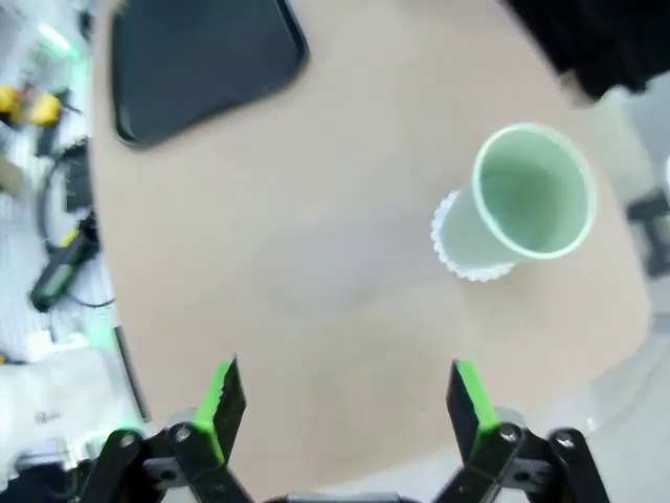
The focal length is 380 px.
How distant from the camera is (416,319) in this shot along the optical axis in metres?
0.362

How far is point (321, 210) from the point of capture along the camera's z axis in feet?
1.251

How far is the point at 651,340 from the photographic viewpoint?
1.078m

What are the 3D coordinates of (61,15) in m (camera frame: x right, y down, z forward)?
(-0.607, -0.546, 0.540)

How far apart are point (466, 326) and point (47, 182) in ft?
2.502

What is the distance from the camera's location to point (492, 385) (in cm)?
34.8

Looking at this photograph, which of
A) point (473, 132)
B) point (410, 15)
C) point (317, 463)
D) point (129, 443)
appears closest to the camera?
point (129, 443)

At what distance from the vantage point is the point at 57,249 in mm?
561

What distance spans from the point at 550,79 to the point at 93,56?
655 mm

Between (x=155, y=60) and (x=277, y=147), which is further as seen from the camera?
(x=155, y=60)

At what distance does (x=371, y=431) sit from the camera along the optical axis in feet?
1.159

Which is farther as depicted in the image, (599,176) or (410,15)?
(410,15)

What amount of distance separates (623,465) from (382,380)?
1.469 metres

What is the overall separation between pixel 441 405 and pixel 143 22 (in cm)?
65.1

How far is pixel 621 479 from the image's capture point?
1029mm

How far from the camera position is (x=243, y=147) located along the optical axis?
1.302ft

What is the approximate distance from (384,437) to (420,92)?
371mm

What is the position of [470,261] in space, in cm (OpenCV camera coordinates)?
(11.7, -0.1, 31.8)

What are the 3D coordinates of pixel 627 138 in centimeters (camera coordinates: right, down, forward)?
(130.8, -55.5, 127.7)

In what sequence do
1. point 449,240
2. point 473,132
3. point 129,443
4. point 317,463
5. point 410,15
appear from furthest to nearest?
1. point 410,15
2. point 473,132
3. point 317,463
4. point 449,240
5. point 129,443

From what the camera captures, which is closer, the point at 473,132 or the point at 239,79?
the point at 473,132

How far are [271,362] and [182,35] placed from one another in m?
0.445

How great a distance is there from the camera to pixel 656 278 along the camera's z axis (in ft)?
3.656
